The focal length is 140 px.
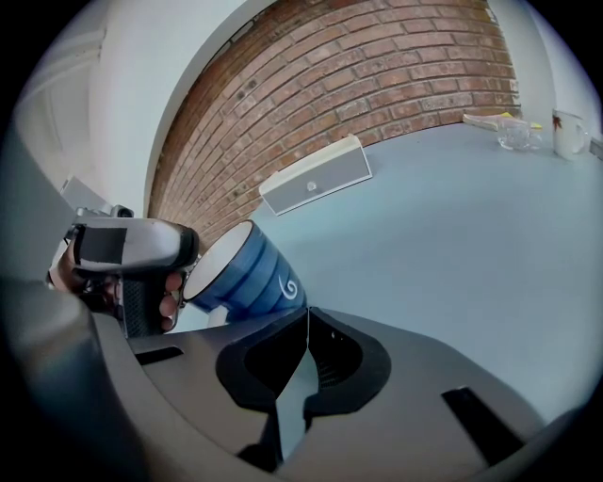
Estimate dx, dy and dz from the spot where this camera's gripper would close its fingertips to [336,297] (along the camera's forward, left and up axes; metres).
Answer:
(0.020, -0.034, -0.001)

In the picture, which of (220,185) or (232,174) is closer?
(232,174)

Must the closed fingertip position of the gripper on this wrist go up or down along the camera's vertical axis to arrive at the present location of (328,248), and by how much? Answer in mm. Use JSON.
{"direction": "up", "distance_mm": 42}

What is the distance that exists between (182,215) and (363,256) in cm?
158.0

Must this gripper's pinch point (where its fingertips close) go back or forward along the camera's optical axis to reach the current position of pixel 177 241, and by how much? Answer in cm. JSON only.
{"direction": "back", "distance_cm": 4.7}

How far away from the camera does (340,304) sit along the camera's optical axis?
0.393ft

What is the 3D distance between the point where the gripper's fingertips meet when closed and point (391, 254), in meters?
0.099

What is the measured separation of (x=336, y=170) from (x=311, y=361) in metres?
0.286

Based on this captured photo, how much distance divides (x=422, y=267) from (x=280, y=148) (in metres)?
0.637

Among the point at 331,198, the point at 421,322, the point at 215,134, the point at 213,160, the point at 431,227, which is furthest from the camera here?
the point at 213,160

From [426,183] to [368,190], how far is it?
0.093 m

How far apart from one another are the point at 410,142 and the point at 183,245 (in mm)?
512

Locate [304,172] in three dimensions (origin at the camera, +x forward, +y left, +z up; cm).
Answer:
(26.8, 0.6, 13.3)

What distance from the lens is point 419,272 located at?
10.1 cm

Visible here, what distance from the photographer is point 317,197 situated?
30.1 centimetres

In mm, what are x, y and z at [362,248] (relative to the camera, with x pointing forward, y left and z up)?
(153, -61, -9)

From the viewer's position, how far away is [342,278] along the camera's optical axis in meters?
0.139

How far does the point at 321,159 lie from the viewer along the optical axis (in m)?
0.251

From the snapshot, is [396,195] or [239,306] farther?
[396,195]

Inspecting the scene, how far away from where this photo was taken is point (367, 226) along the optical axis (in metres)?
0.171

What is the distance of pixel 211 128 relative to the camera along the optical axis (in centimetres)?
51.0

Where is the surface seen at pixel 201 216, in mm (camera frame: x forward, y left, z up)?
(1009, 880, 195)

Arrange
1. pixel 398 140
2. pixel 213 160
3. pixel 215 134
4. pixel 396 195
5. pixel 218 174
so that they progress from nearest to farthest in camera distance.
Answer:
pixel 396 195 < pixel 398 140 < pixel 215 134 < pixel 213 160 < pixel 218 174

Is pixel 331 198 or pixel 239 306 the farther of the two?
pixel 331 198

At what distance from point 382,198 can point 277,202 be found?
8.95 inches

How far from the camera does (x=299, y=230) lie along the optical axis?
0.823ft

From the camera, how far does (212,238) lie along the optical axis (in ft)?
3.971
